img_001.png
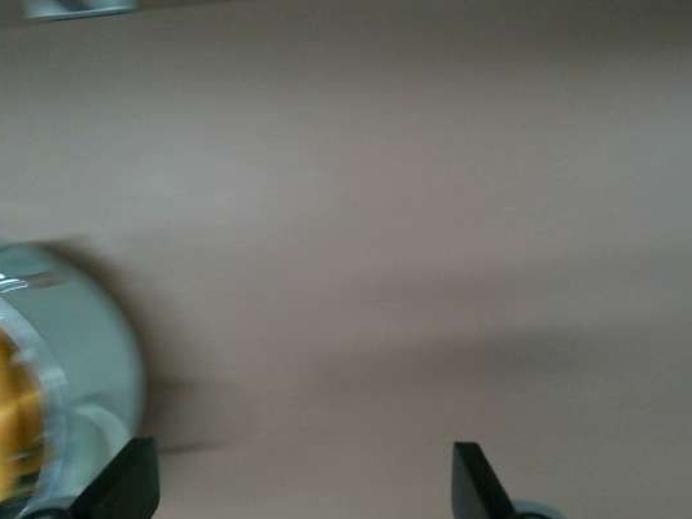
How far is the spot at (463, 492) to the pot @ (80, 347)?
It comes to 33.3 cm.
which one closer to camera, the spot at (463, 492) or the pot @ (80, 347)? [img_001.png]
The spot at (463, 492) sits closer.
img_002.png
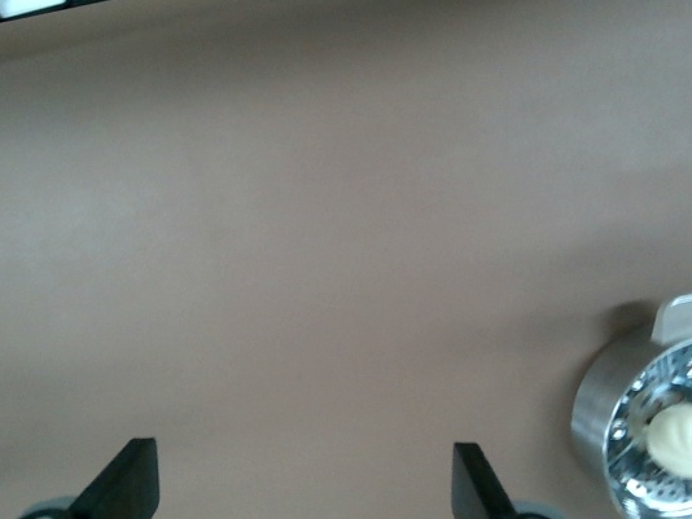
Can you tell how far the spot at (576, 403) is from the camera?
It's about 57.3 cm away.
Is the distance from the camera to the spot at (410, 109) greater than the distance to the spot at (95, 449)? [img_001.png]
yes
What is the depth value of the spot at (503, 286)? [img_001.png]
Estimated at 46.6 cm.
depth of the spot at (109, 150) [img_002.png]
Approximately 55.0 cm.
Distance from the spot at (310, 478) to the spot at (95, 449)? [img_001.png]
It comes to 20.4 cm.
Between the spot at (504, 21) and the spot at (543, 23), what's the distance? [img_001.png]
Best guess: 3.5 cm.
